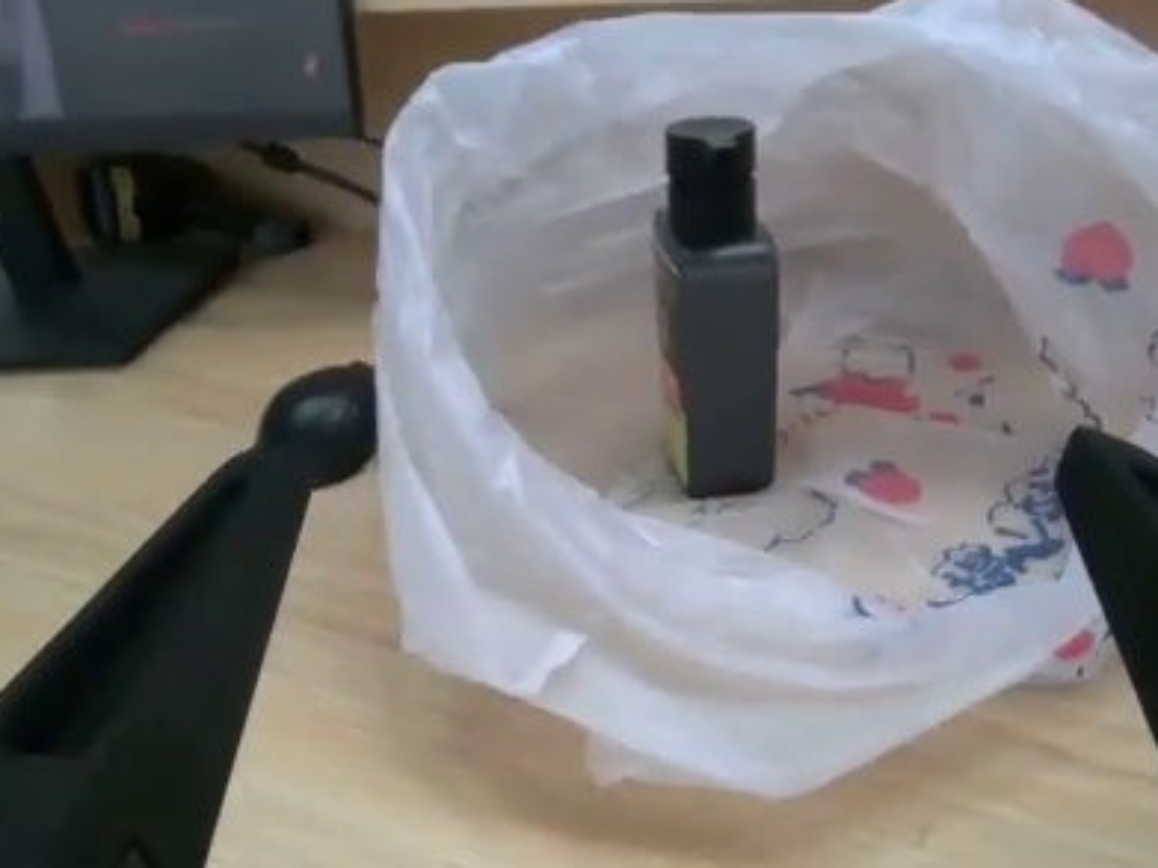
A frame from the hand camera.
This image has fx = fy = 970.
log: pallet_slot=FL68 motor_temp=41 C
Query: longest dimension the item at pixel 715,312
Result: 138 mm
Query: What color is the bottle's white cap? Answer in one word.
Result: Black
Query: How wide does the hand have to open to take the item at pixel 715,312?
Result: 42 mm
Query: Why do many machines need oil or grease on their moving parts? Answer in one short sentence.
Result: It reduces friction and wear between the parts.
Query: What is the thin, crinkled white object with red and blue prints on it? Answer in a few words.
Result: A plastic bag
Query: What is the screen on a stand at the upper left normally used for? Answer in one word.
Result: Viewing
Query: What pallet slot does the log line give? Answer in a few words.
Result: Slot FL68
